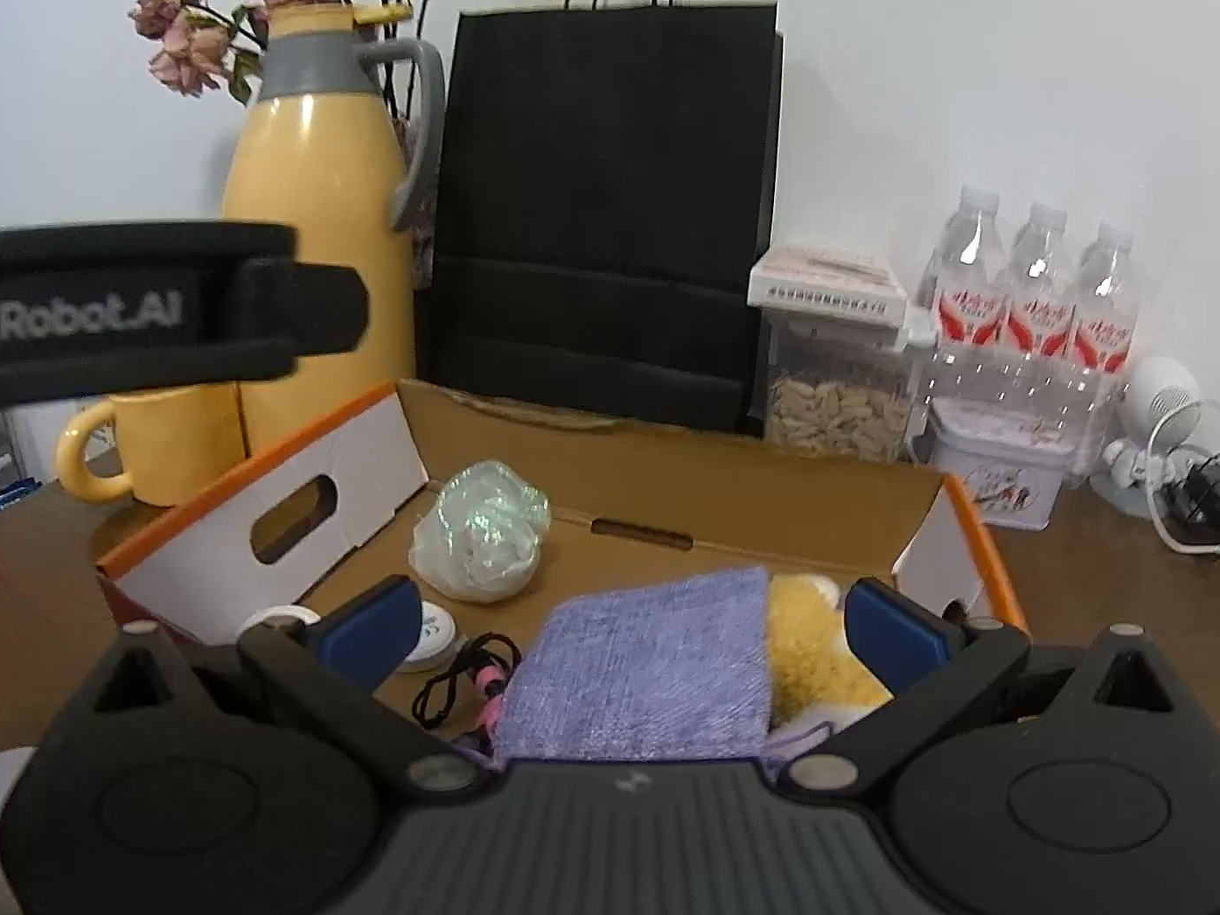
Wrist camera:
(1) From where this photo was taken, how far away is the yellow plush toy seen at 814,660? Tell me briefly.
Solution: Roughly 21 cm from the viewpoint.
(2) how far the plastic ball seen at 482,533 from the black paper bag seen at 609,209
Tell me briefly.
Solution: Around 27 cm, point to point.
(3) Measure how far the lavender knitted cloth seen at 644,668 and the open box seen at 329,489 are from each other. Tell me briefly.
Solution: roughly 20 cm
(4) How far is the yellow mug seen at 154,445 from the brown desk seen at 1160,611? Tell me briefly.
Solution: roughly 66 cm
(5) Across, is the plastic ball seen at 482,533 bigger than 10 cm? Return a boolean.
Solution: False
